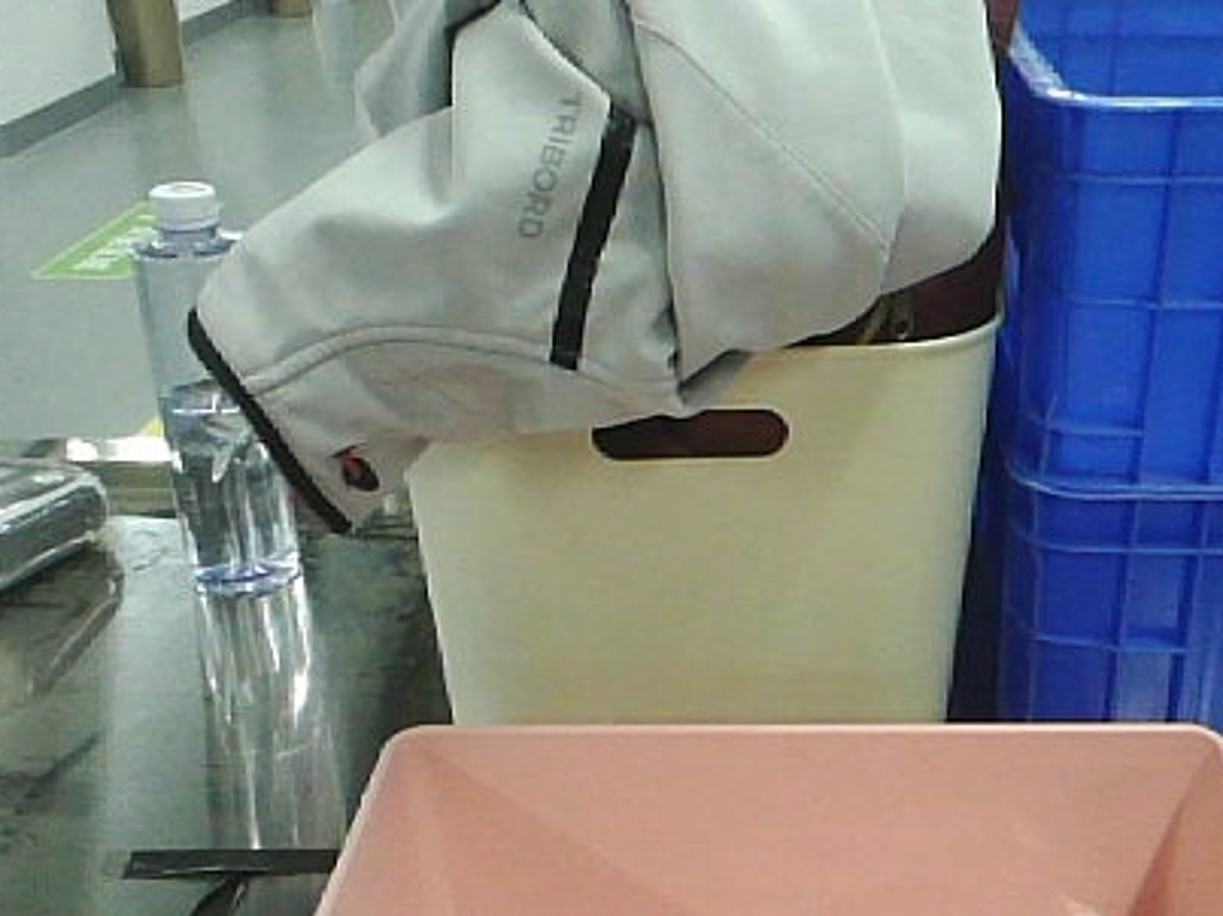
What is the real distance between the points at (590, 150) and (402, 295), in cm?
7.8
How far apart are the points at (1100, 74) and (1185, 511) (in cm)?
33.3
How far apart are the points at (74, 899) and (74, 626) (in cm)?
24.9
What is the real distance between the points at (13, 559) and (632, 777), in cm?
45.8
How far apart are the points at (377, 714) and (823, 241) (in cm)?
41.0
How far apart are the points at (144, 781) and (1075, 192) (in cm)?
51.5
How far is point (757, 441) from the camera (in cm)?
60.2
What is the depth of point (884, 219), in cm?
49.6
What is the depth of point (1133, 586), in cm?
64.4
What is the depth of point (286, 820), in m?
0.693
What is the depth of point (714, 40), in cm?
46.9
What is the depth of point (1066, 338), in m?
0.600
